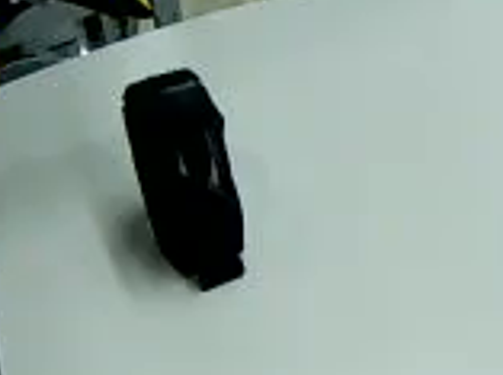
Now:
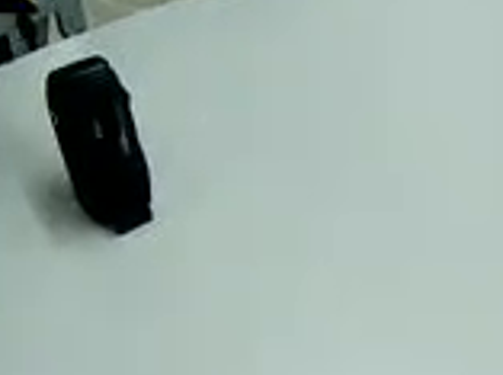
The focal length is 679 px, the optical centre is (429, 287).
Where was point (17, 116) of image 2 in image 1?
[90, 130]
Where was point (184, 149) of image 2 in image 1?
[282, 179]
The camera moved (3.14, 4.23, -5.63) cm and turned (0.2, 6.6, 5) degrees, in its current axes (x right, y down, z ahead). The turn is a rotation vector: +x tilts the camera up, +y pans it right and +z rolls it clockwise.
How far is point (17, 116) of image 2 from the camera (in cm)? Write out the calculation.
Match in image 1: (90, 130)
Lens distortion: too large to triangulate
Depth: about 49.2 cm
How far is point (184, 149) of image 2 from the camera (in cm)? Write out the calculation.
Match in image 1: (282, 179)
Lens distortion: too large to triangulate
Depth: about 44.0 cm
